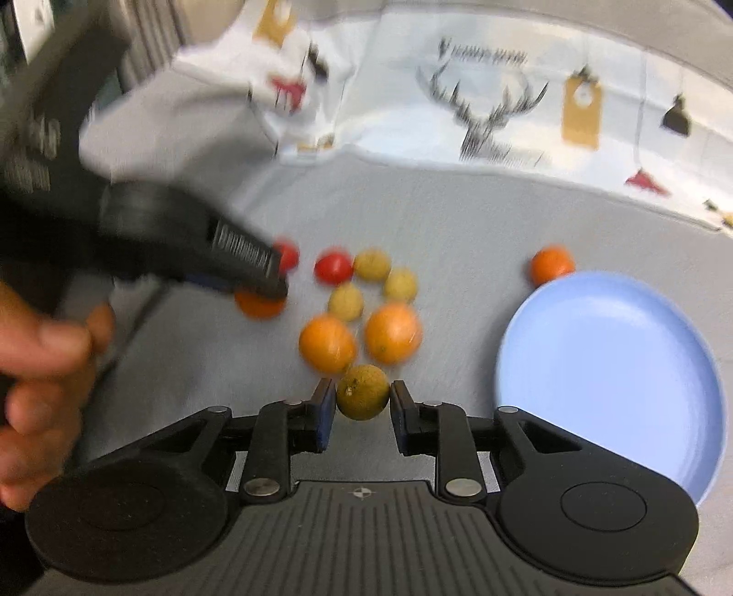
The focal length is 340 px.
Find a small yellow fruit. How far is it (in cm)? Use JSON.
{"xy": [372, 263], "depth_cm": 26.9}
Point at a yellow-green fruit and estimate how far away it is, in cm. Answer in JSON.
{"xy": [362, 392], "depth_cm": 13.0}
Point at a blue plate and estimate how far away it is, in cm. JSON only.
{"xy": [596, 355], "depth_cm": 20.9}
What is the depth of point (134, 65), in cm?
50.3
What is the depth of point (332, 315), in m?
0.253
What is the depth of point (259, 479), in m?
0.059
